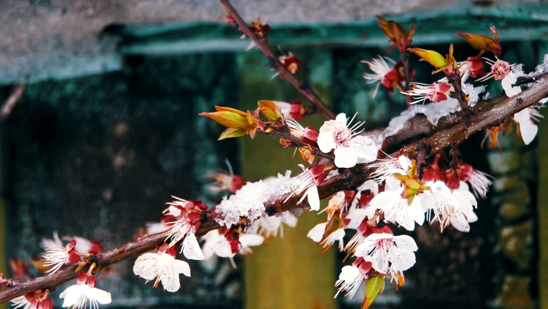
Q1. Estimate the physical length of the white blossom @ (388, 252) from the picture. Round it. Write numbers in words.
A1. one inch

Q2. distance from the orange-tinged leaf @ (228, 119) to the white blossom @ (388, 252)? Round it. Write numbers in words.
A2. four inches

